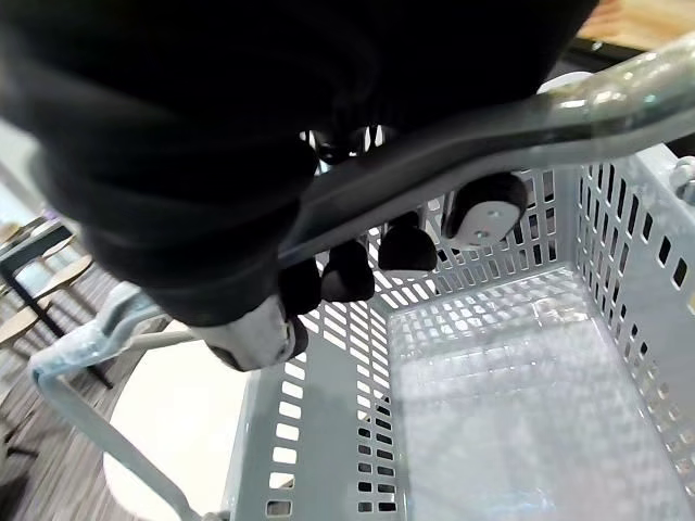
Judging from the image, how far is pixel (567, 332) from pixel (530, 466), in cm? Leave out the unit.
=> 12.0
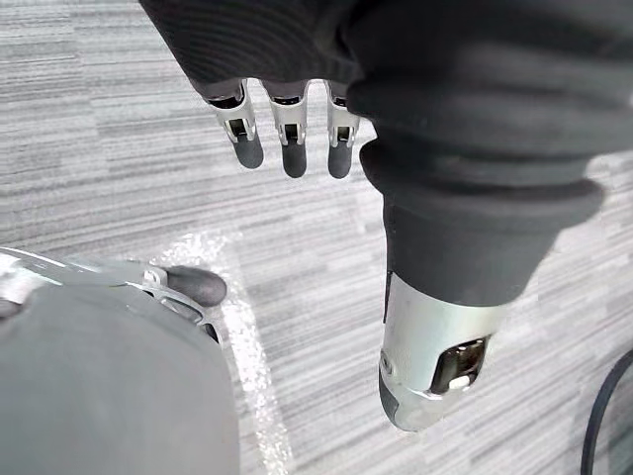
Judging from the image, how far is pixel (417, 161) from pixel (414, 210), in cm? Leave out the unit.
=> 1.1
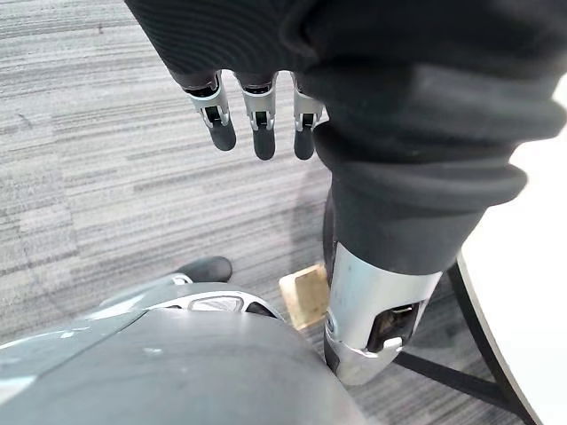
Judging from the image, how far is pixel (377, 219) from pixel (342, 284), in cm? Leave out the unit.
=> 2.7
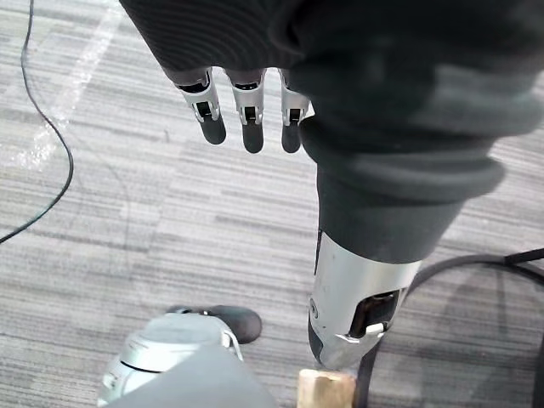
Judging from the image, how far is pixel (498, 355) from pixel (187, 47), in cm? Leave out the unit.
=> 78.8
